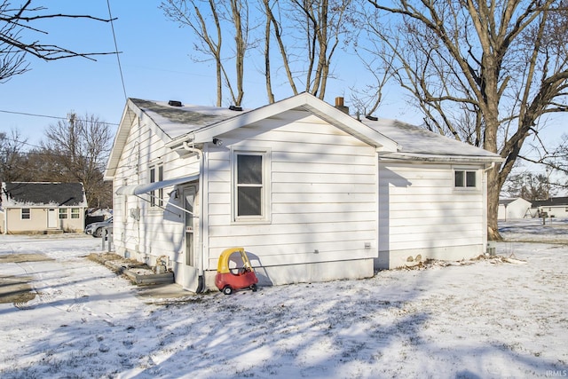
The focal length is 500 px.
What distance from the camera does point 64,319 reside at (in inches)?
297

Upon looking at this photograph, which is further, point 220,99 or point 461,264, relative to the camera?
point 220,99

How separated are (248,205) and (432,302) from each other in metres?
3.92

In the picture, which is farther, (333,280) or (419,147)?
(419,147)

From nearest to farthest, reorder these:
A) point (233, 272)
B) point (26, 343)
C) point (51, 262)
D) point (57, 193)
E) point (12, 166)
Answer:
point (26, 343) < point (233, 272) < point (51, 262) < point (57, 193) < point (12, 166)

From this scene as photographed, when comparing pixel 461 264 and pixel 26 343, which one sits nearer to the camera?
pixel 26 343

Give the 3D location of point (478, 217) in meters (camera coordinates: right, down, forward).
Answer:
(5.51, 0.78, 14.18)

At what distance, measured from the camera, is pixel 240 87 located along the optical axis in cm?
2580

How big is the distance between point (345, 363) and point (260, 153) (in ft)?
18.5

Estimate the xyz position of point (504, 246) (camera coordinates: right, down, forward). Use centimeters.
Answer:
(830, 214, 1886)

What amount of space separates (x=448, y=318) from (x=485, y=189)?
7988 mm

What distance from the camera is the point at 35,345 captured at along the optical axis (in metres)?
6.10

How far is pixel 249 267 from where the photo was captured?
9.48 m

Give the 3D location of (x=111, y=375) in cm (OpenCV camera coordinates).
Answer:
(-174, 188, 505)

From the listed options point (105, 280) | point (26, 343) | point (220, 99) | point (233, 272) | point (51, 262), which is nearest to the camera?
point (26, 343)

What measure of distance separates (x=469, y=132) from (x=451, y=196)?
925 inches

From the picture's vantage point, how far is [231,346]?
5.99 metres

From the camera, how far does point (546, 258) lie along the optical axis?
14312 millimetres

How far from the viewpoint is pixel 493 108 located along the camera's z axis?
20.7 m

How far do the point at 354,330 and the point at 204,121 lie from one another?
6.60 metres

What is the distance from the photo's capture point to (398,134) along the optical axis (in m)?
15.1

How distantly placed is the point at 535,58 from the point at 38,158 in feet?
154

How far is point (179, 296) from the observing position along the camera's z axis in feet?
30.6
